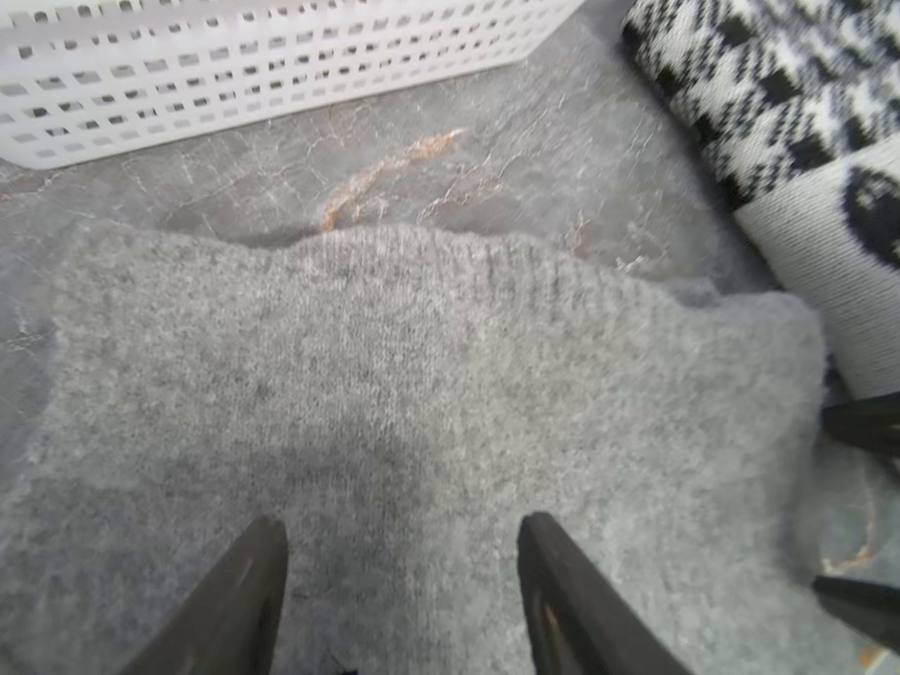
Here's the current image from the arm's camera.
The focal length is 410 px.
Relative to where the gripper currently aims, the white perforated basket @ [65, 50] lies 98 millimeters to the left and 95 millimeters up.
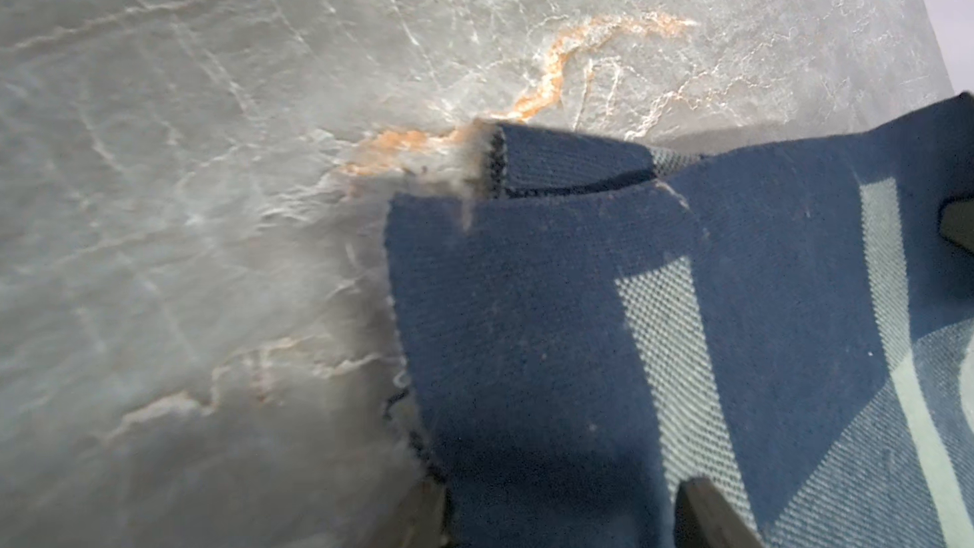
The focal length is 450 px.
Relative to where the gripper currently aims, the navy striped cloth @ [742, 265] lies 63 millimeters to the right and 16 millimeters up.
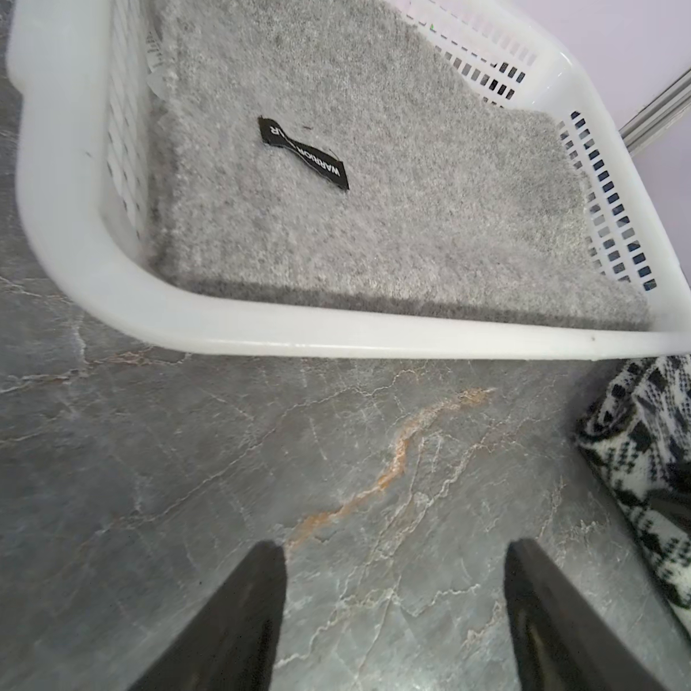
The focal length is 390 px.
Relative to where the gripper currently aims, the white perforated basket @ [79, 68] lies 77 millimeters to the left and 101 millimeters up.
